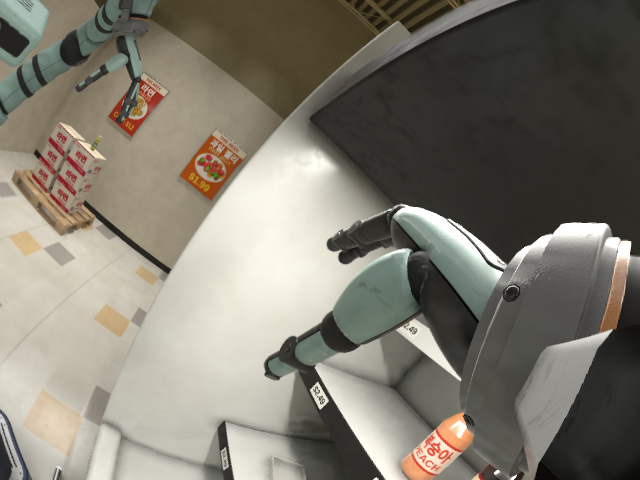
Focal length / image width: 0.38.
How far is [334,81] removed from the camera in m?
0.429

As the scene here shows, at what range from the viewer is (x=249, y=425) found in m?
0.530

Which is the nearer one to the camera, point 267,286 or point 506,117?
point 506,117

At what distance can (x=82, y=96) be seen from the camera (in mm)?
2032

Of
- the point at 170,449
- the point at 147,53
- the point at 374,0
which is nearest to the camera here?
the point at 170,449

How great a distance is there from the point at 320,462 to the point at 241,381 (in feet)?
1.294

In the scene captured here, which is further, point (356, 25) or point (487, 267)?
point (356, 25)

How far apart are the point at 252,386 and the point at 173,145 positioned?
11.358 ft

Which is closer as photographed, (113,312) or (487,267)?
(487,267)

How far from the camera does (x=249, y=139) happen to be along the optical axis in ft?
10.643

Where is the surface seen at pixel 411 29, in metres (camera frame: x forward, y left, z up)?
(2.961, -1.593, 3.664)

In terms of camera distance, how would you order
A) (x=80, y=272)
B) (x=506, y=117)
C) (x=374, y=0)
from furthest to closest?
1. (x=374, y=0)
2. (x=80, y=272)
3. (x=506, y=117)

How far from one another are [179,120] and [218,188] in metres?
1.190

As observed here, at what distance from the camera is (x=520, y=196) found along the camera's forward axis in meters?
0.214

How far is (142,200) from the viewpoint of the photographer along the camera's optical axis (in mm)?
2849

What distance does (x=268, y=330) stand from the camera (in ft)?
1.611

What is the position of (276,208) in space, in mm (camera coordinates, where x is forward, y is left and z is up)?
(446, 80, 58)

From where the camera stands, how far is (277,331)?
1.637ft

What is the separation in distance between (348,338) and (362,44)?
5.007 m

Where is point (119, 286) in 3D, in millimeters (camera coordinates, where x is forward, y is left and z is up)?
(2024, 2185, -507)

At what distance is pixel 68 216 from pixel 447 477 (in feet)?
11.913

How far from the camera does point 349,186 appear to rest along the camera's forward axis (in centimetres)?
48.9

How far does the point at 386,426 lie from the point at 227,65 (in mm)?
4151
